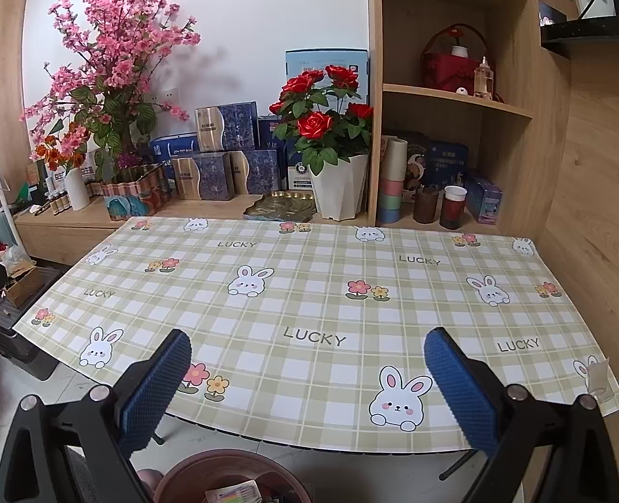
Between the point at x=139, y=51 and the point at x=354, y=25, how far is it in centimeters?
~75.4 cm

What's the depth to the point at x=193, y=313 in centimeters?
~47.6 cm

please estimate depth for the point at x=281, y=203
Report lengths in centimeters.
~94.3 cm

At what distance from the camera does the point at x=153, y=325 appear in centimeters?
~44.4 cm

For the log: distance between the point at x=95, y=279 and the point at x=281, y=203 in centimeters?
~60.9 cm

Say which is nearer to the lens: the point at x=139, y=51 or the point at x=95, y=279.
the point at x=95, y=279

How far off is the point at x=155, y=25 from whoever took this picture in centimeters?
~79.3 cm

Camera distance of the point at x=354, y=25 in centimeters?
~78.5 cm

